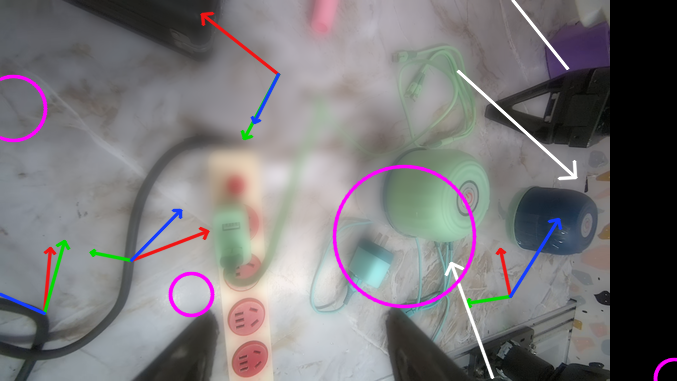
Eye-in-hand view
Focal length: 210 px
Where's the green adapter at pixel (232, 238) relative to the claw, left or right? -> left
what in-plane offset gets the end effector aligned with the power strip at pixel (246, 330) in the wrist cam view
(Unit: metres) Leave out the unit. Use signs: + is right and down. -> (-0.06, 0.12)
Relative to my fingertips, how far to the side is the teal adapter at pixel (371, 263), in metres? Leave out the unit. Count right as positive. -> 0.08
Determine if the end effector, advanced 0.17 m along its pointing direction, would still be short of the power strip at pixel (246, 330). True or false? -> false
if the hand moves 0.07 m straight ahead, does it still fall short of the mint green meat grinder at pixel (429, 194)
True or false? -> true
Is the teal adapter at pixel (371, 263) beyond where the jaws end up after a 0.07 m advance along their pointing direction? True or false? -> true
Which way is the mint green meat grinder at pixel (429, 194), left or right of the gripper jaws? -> right
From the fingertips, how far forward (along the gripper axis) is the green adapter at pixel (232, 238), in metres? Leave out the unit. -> 0.07
